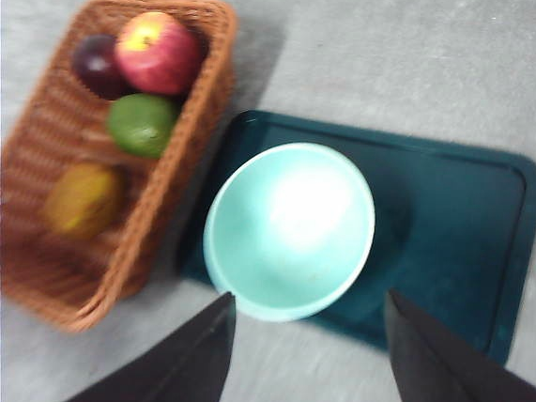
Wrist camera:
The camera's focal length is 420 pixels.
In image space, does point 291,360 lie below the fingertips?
yes

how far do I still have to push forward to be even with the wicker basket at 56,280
21.2cm

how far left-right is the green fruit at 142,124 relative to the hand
13.9cm left

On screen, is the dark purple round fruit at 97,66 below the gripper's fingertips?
no

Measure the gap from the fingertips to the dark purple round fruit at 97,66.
35.1cm

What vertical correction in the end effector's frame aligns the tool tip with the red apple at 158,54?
6.0cm up

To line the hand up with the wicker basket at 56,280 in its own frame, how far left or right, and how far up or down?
21.5cm left, 12.1cm down

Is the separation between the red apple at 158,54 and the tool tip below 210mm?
no

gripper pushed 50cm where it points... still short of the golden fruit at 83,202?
no

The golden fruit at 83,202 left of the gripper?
yes

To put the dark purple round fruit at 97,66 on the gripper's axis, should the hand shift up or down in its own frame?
up

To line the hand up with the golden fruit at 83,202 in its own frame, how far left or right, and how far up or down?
18.9cm left, 5.6cm down

